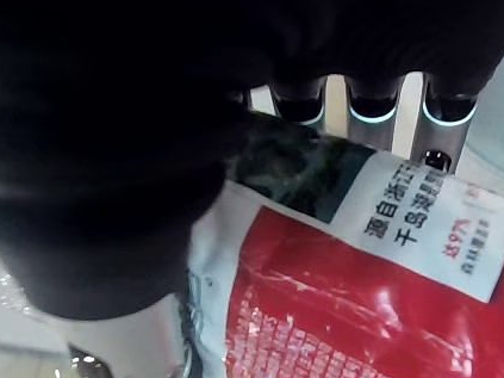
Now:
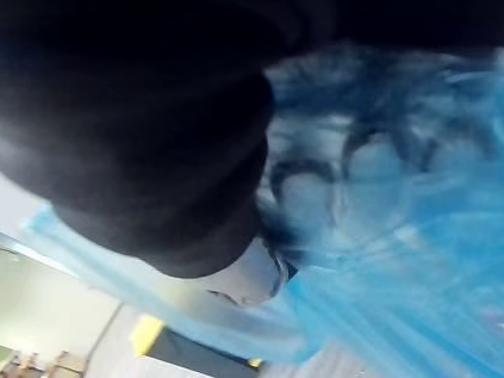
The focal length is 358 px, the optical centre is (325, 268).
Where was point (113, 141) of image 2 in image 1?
on the gripper
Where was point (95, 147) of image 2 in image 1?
on the gripper
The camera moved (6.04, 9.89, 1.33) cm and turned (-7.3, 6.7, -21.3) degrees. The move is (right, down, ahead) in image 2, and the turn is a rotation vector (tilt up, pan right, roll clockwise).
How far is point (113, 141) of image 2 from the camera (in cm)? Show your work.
Match in image 1: it moves with the camera, so can't triangulate
Estimated depth ≈ 10.5 cm
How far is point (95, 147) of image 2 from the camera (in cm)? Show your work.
Match in image 1: it moves with the camera, so can't triangulate
Estimated depth ≈ 10.5 cm
